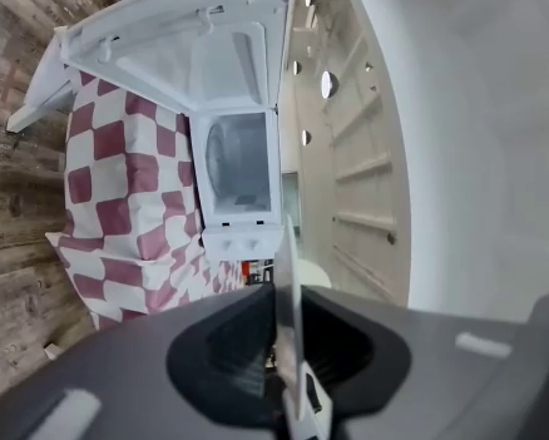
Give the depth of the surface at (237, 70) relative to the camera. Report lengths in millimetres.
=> 234 mm
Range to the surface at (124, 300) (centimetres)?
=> 31.0 cm
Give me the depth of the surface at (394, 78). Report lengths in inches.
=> 50.4 in
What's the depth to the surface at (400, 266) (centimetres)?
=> 165.1 cm
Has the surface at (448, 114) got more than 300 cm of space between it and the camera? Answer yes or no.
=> no
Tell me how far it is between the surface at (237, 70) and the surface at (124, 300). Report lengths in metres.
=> 0.463 m
